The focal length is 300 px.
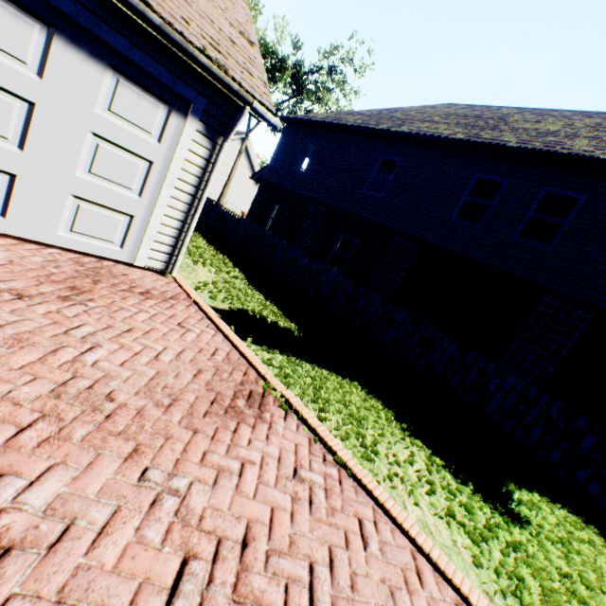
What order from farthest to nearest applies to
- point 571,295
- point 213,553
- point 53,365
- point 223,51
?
point 571,295
point 223,51
point 53,365
point 213,553

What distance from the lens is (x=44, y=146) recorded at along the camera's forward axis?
4.02 meters

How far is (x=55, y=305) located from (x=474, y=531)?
518 cm

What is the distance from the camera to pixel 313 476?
2918 mm

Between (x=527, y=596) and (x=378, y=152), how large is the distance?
13392 mm

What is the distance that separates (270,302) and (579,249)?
27.4 feet

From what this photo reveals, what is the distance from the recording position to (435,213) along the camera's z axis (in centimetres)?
1074

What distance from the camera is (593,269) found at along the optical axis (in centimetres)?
786

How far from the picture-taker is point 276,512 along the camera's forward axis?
7.79 feet

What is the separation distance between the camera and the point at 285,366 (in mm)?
4594

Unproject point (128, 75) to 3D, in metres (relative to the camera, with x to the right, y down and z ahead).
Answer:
(-2.43, -3.17, 4.21)

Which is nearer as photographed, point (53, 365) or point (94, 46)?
point (53, 365)

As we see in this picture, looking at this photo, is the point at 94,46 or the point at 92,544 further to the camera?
the point at 94,46

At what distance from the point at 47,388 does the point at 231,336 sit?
2.46 meters

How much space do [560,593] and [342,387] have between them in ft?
10.0

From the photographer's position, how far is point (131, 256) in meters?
5.34

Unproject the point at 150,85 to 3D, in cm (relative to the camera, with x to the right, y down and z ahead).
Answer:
(-223, -317, 441)

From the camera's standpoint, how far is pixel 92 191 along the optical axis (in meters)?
4.57

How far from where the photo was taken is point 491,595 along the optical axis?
2748 millimetres

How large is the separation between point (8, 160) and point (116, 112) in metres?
1.49

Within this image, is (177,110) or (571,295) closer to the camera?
(177,110)

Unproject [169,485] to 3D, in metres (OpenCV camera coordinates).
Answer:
(-0.96, 1.30, 2.16)

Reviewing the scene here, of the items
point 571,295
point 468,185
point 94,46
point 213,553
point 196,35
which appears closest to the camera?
point 213,553
